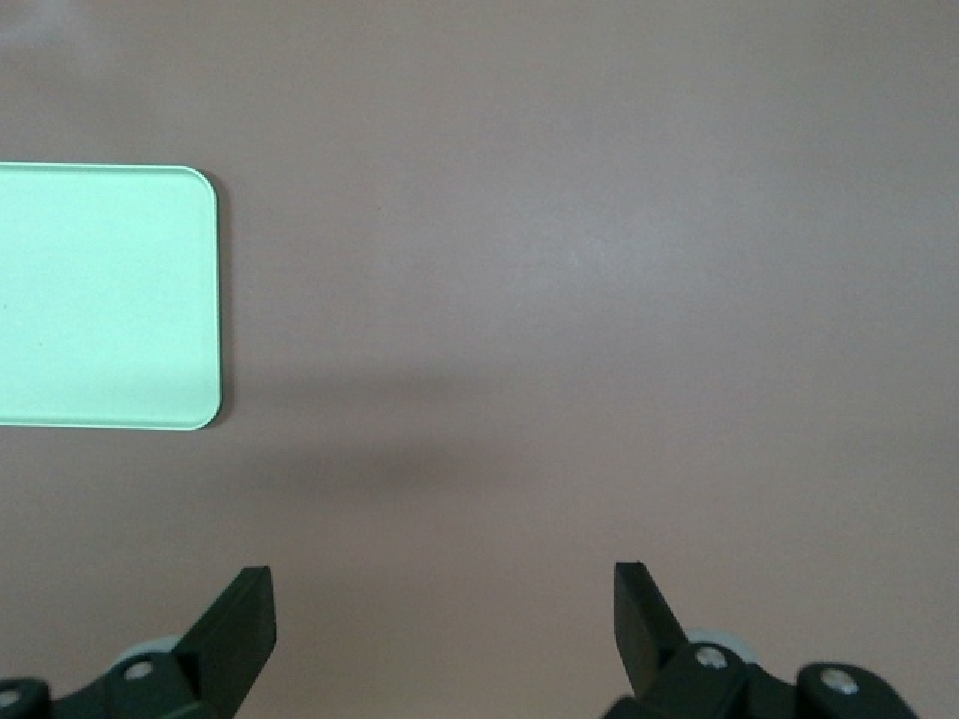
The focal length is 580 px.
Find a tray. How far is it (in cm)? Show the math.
Position in the image: (108, 246)
Edges: (110, 165), (110, 427)
Size in the image = 427 - 165 = 262 px
True size ~ 26.8 cm
Depth = focal length * true size / size in the image = 580 * 26.8 / 262 = 59.3 cm
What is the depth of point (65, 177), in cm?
57.7
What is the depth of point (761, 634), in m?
0.615
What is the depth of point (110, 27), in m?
0.563
